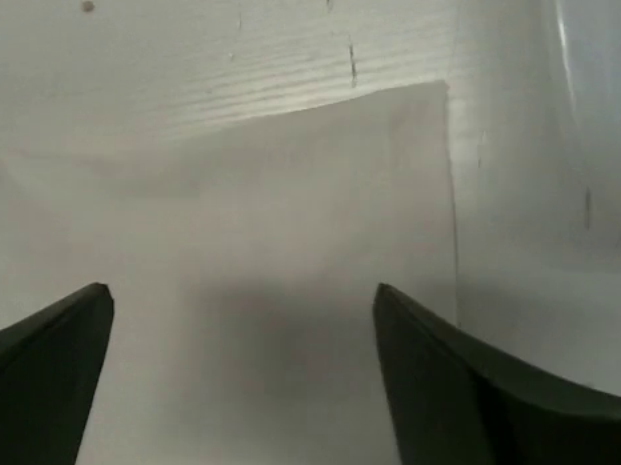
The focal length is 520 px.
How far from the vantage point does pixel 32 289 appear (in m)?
0.258

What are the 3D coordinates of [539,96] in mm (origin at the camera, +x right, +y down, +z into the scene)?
(84, -50, 200)

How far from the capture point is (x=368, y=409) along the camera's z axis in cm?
22.8

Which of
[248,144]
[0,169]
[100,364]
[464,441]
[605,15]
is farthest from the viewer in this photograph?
[0,169]

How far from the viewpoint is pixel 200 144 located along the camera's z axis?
0.229 meters

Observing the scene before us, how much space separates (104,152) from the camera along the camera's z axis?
0.240 m

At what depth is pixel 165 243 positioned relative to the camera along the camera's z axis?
239 mm

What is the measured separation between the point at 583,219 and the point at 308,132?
0.109 meters

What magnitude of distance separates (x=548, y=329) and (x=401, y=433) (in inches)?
4.35

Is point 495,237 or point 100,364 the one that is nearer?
point 100,364

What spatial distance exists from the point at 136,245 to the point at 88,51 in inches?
3.65

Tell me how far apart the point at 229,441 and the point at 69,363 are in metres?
0.150

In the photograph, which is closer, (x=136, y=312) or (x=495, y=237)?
(x=495, y=237)

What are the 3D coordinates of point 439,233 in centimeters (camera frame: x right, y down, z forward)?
(5.1, 0.0, 21.3)

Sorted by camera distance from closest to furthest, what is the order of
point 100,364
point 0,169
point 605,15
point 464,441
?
point 464,441 → point 100,364 → point 605,15 → point 0,169

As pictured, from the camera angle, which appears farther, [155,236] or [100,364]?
[155,236]

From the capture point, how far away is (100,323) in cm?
13.5

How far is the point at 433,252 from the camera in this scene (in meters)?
0.214

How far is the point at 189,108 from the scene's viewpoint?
22.8cm

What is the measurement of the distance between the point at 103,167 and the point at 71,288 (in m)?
0.064

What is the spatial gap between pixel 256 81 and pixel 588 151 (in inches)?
5.11

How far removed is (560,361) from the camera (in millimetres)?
209

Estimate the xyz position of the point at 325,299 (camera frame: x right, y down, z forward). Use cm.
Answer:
(0.6, 2.8, 22.6)
